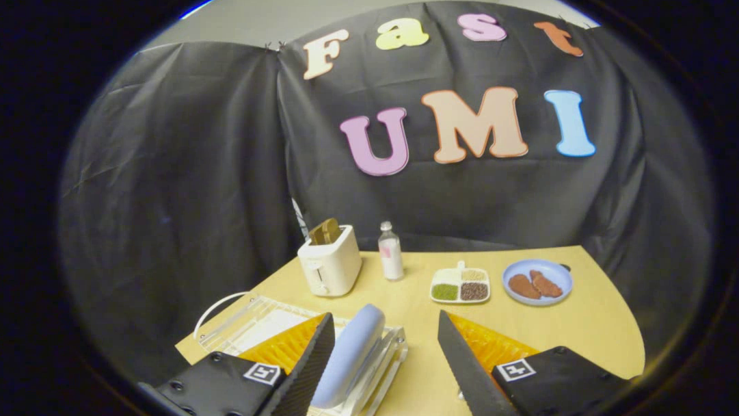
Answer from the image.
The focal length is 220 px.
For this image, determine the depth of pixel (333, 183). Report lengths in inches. 40.7in
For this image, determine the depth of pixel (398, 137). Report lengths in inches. 34.1in
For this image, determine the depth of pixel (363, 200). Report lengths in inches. 40.3in
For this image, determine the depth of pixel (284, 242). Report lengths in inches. 42.3in
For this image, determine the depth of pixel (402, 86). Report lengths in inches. 30.7in
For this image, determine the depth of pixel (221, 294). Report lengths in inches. 29.3in
